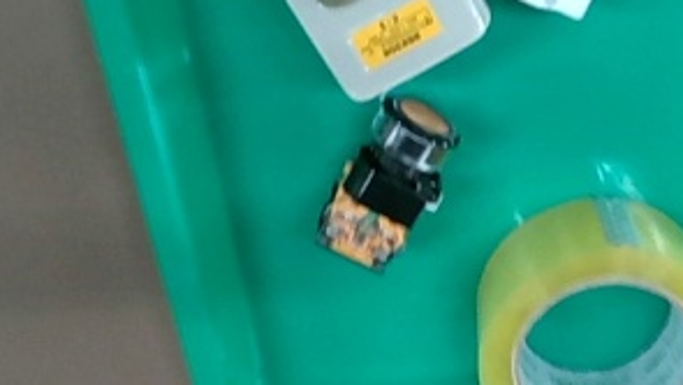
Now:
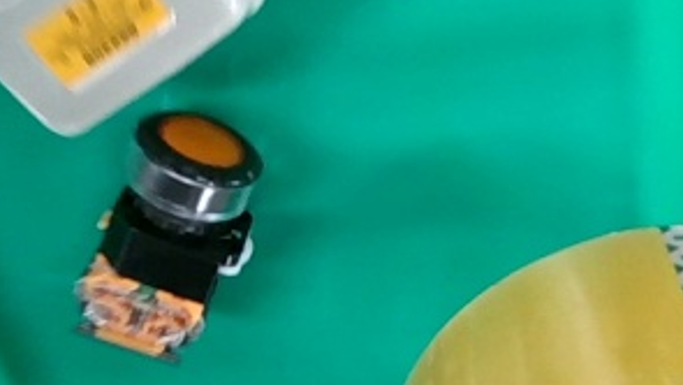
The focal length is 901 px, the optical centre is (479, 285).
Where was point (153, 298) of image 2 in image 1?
[375, 222]
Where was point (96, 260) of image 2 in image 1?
[338, 193]
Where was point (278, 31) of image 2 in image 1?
[488, 49]
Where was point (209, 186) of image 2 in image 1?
[430, 145]
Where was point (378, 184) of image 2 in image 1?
[531, 159]
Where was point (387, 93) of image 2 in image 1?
[547, 95]
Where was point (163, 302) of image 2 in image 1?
[381, 226]
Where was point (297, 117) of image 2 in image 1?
[483, 107]
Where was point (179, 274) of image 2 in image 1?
[399, 205]
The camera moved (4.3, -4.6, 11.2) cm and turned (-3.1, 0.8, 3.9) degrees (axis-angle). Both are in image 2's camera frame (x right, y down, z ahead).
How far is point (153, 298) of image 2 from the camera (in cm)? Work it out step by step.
Same point in image 1: (375, 222)
Lens distortion: small
Without the rotation = (375, 222) rotated by (3.1, -0.8, -3.9) degrees = (356, 180)
Disparity in x = 356 − 153 = 203 px
Pixels from centre = 356 − 479 = -123 px
Depth = (focal length × move right − pixels from centre × move ahead) / disparity = (901 × 4.3 − (-123) × 11.2) / 203 = (3874.3 − (-1377.6)) / 203 = 5251.9 / 203 = 25.9 cm
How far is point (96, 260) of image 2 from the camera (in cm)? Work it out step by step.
Same point in image 1: (338, 193)
Lens distortion: small
Without the rotation = (338, 193) rotated by (3.1, -0.8, -3.9) degrees = (316, 154)
Disparity in x = 316 − 96 = 220 px
Pixels from centre = 316 − 479 = -163 px
Depth = (focal length × move right − pixels from centre × move ahead) / disparity = (901 × 4.3 − (-163) × 11.2) / 220 = (3874.3 − (-1825.6)) / 220 = 5699.9 / 220 = 25.9 cm
